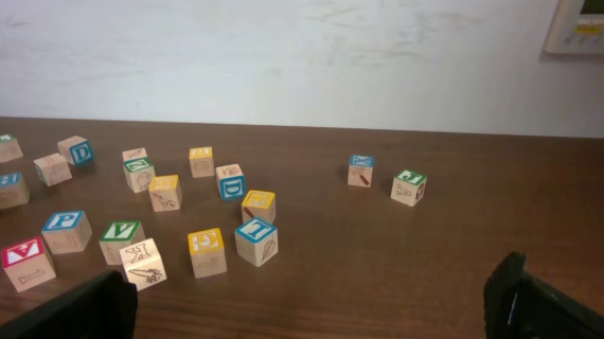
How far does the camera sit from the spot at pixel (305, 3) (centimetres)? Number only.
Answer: 54.0
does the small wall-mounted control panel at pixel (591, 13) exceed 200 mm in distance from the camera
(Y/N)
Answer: Y
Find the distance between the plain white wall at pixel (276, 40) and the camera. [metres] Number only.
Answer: 0.571
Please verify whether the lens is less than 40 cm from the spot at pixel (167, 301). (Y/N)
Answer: Y
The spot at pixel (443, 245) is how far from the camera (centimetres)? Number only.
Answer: 36.1
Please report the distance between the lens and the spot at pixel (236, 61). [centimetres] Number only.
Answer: 59.2
